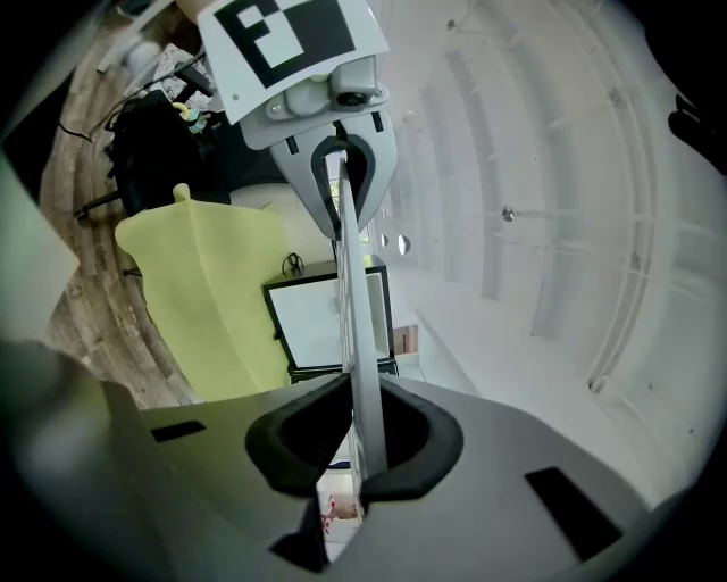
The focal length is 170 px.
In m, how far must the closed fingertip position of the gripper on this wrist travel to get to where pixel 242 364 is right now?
0.522

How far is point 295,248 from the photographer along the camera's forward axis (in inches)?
36.39

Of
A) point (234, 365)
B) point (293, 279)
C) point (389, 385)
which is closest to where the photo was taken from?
point (389, 385)

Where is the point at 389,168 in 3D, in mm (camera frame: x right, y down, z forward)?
(23, -99, 123)

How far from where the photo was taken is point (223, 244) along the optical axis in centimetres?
43.8

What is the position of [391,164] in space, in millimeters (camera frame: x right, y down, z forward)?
(24, -101, 121)

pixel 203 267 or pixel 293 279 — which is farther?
pixel 293 279

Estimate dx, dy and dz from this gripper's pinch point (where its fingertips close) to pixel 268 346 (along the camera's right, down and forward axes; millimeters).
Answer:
(-349, 167, 489)

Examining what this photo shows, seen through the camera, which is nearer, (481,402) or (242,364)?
(481,402)

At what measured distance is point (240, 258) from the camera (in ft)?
1.698

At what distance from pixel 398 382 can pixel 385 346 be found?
2.070 feet

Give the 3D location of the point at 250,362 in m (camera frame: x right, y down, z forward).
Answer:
(-0.357, 0.236, 0.472)

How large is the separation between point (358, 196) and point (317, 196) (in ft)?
0.113

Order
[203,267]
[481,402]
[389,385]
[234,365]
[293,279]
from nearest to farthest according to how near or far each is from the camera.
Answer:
1. [481,402]
2. [389,385]
3. [203,267]
4. [234,365]
5. [293,279]

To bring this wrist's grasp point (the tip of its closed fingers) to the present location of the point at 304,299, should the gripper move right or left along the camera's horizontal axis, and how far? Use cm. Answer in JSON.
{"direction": "left", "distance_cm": 20.8}

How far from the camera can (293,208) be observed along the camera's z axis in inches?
33.81

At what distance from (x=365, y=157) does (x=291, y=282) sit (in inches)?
21.78

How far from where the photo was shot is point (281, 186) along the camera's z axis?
0.802 metres

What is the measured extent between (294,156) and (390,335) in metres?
0.661

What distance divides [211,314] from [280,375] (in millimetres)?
381

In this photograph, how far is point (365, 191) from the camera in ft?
0.438

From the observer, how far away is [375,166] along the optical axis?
120 mm

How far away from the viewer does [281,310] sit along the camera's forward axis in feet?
2.087

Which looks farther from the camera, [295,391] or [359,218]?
[359,218]

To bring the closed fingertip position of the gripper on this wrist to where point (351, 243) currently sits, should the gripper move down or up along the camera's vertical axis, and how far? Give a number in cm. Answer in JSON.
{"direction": "up", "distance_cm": 8.4}

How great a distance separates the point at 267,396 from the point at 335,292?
57.4 centimetres

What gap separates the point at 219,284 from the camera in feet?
1.338
